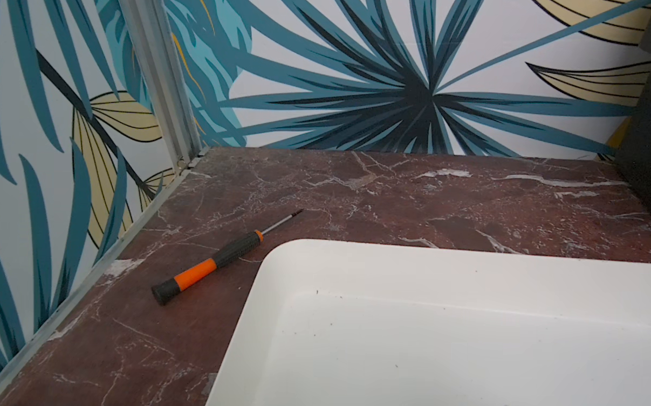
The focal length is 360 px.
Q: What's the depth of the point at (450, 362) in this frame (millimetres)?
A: 214mm
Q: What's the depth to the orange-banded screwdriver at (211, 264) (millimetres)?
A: 281mm
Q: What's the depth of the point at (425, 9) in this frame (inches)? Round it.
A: 15in
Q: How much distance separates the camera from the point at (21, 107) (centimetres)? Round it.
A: 30cm
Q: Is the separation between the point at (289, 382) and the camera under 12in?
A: yes
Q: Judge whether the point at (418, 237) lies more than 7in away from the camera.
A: yes
